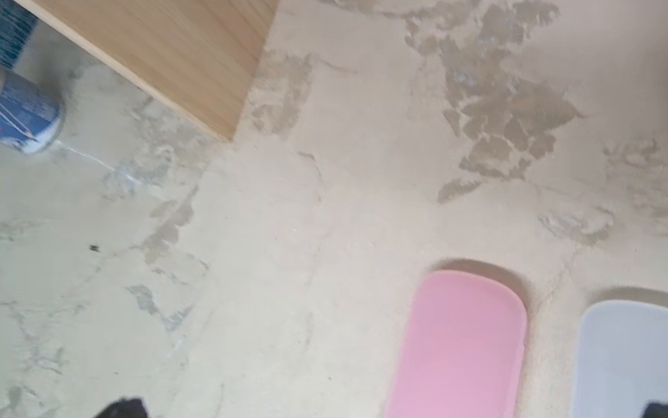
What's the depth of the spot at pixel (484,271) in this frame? 35 cm.
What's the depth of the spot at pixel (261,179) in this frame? 46 cm.
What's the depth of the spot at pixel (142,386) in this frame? 45 cm.
